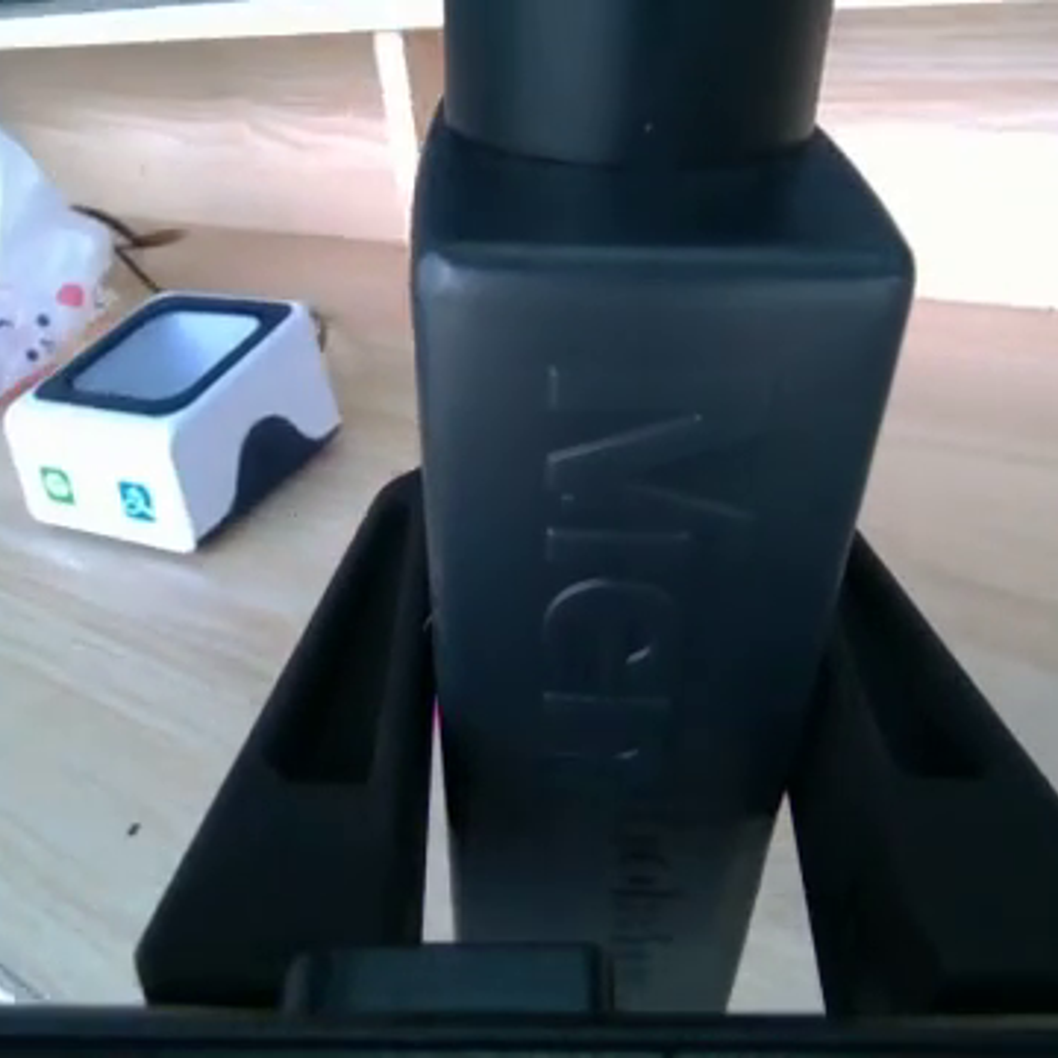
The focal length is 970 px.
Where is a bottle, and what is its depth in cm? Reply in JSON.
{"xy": [665, 260], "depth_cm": 6.5}
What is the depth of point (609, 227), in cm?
6.6
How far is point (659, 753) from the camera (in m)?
0.092
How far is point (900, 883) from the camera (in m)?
0.072
